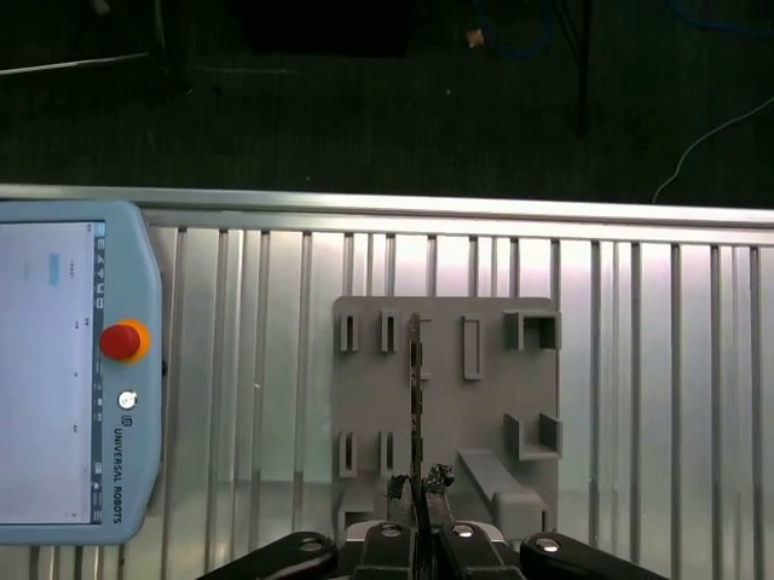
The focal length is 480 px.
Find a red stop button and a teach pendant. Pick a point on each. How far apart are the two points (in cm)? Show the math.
Red stop button: at (122, 342), depth ≈ 38.4 cm
Teach pendant: at (61, 376), depth ≈ 40.8 cm
Offset across the image ≈ 7.4 cm
Depth offset = 40.8 - 38.4 = 2.4 cm
Total distance = √(offset across the image² + depth offset²) = √(7.4² + 2.4²) = 7.8 cm
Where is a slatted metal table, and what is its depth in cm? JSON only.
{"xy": [689, 400], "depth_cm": 45.6}
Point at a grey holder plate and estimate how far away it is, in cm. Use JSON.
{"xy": [484, 412], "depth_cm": 44.3}
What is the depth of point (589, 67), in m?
1.30
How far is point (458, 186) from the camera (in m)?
1.25
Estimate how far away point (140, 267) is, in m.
0.41
